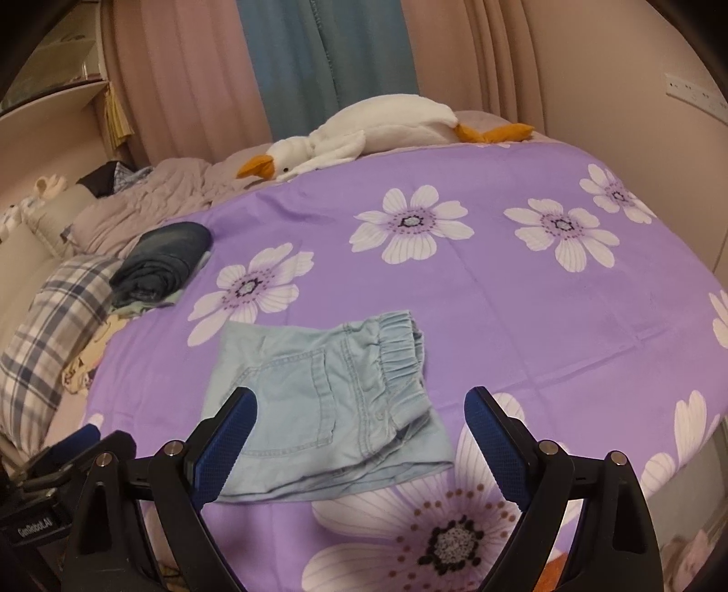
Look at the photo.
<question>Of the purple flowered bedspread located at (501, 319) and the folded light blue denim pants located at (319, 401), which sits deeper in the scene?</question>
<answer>the purple flowered bedspread</answer>
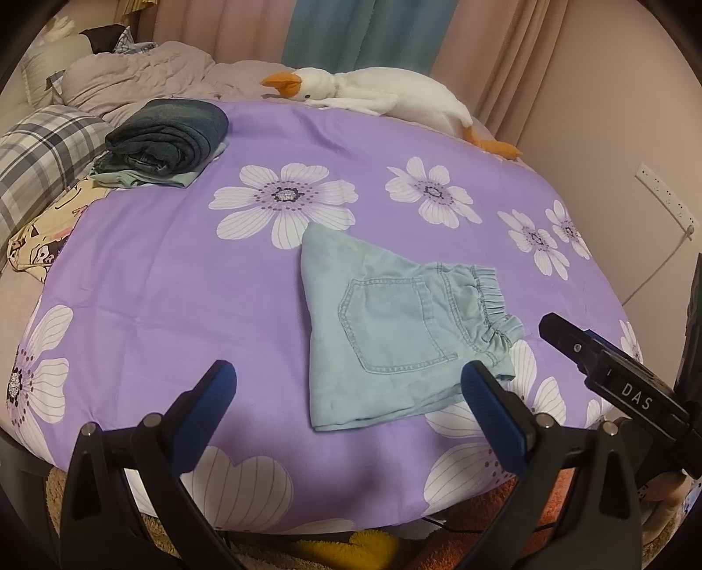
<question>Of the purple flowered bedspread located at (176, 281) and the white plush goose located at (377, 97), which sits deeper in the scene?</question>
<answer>the white plush goose</answer>
